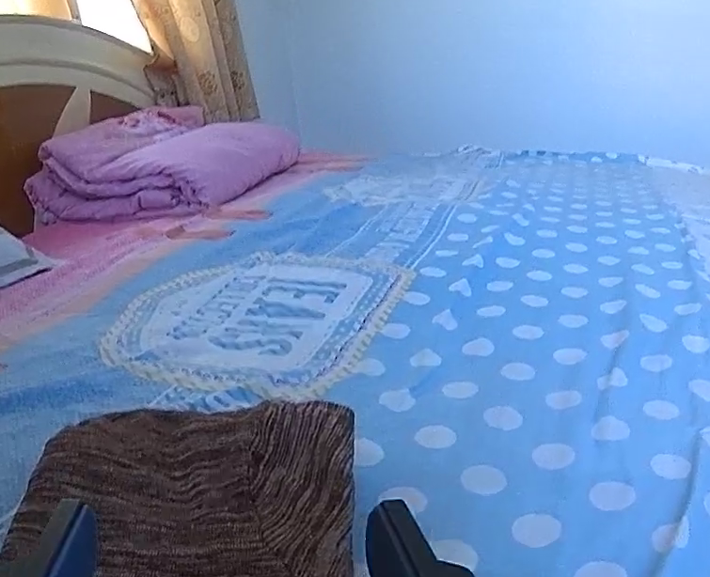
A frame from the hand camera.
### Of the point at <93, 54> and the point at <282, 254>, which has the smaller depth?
the point at <282, 254>

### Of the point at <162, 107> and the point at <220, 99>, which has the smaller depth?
the point at <162, 107>

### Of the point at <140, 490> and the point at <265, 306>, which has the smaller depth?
the point at <140, 490>

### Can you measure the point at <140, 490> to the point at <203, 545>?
0.060 m

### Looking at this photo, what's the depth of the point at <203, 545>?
0.273 m

